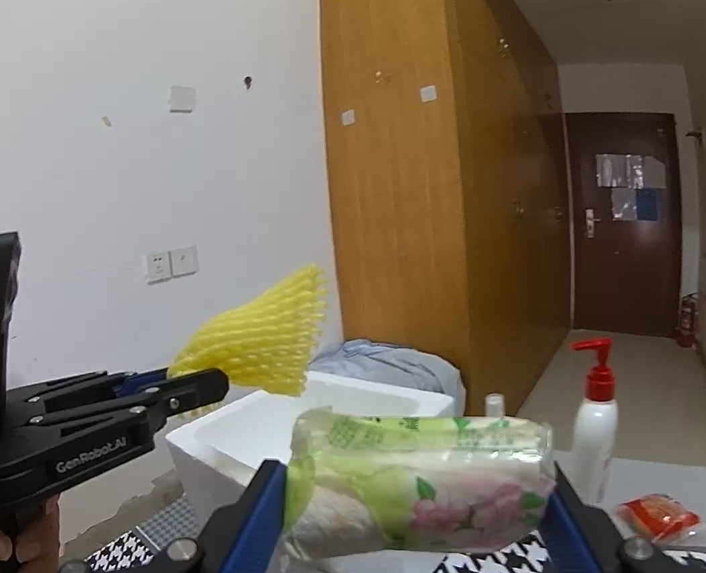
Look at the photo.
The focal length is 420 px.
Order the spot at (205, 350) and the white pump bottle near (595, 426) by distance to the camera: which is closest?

The spot at (205, 350)

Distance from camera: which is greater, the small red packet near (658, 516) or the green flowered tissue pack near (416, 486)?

The small red packet

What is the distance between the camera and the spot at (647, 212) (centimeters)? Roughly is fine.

Around 287 centimeters

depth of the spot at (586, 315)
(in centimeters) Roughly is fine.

Around 336 centimeters

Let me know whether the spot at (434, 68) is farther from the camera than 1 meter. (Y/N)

Y

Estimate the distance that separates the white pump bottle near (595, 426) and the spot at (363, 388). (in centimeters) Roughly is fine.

Around 21 centimeters

